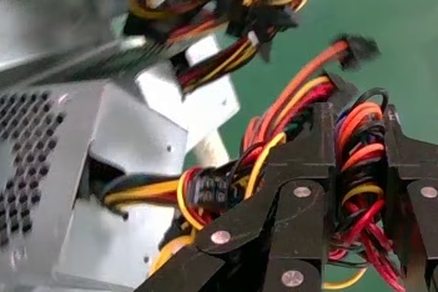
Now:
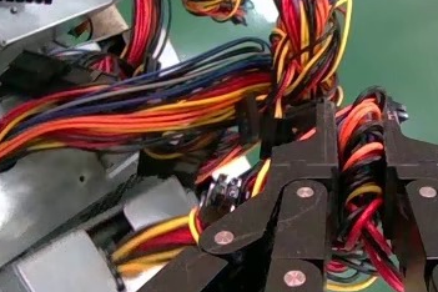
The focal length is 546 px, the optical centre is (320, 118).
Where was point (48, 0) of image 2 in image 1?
out of view
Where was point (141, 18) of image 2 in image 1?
out of view
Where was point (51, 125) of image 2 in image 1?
out of view
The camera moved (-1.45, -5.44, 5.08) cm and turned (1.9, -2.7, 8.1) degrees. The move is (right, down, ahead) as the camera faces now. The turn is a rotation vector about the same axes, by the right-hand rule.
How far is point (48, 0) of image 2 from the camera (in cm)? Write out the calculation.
Same point in image 1: out of view, so can't triangulate
Depth ≈ 25.5 cm
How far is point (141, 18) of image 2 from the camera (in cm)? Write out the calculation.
Same point in image 1: out of view, so can't triangulate
Depth ≈ 29.6 cm
